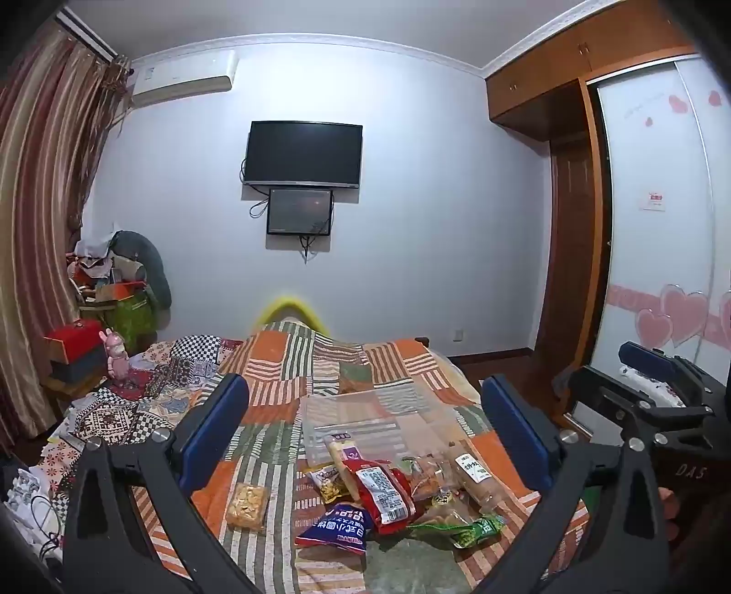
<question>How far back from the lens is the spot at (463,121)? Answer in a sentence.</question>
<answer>The depth of the spot at (463,121) is 177 cm.</answer>
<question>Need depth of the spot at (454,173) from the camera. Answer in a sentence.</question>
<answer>The camera is separated from the spot at (454,173) by 184 cm.</answer>
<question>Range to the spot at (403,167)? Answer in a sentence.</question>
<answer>From the viewpoint of this photo, the spot at (403,167) is 176 cm away.</answer>
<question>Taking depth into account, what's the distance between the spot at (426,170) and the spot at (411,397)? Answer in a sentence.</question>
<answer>In the real scene, the spot at (426,170) and the spot at (411,397) are separated by 159 cm, point to point.</answer>
